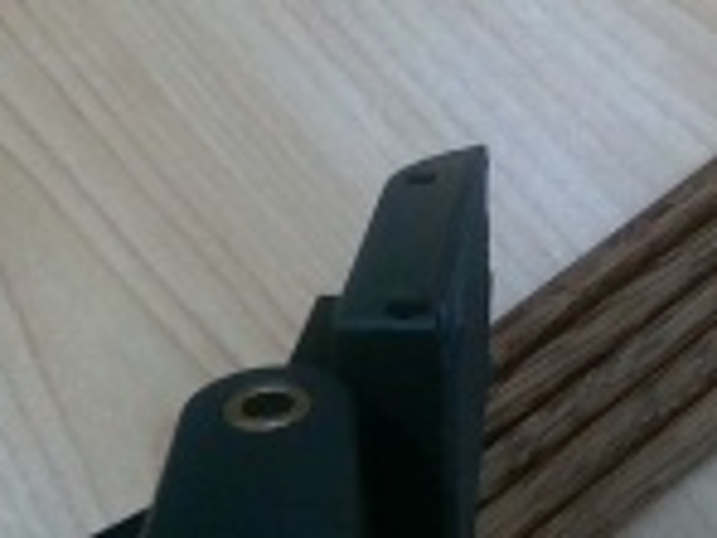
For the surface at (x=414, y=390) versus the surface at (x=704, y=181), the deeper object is the surface at (x=704, y=181).
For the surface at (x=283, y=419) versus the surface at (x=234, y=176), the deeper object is the surface at (x=234, y=176).
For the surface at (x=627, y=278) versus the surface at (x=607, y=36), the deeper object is the surface at (x=607, y=36).
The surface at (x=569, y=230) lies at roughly 16.1 cm from the camera.
